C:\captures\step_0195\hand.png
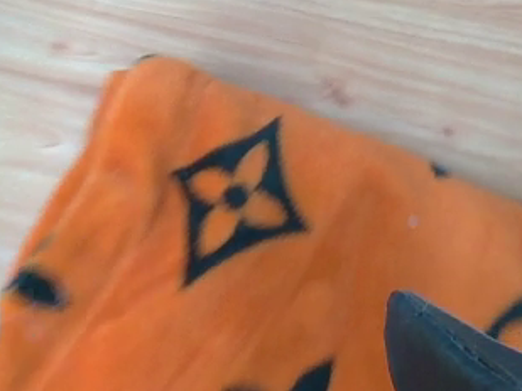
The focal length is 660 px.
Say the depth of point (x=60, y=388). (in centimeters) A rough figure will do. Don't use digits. twenty-five centimetres
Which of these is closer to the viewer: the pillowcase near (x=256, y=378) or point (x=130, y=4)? the pillowcase near (x=256, y=378)
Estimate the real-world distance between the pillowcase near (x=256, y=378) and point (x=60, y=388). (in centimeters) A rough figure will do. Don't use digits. eight centimetres
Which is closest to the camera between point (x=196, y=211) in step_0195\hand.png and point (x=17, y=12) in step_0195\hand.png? point (x=196, y=211) in step_0195\hand.png
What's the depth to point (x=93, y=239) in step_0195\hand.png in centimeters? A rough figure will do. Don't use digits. twenty-six centimetres
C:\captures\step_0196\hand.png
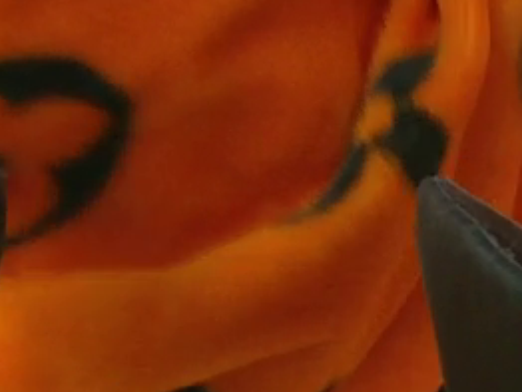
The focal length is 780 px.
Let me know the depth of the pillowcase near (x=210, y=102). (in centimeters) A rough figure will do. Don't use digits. seventeen centimetres
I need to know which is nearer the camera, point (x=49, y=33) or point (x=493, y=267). point (x=493, y=267)
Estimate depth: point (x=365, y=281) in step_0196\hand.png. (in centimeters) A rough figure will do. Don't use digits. seventeen centimetres
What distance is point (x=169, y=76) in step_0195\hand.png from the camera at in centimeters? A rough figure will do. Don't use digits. twenty-seven centimetres
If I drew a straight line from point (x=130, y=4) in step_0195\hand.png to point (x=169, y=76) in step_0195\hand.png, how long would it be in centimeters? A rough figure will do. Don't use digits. ten centimetres
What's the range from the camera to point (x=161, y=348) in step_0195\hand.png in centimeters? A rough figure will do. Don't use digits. twenty-five centimetres
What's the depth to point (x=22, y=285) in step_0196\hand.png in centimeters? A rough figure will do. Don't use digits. sixteen centimetres
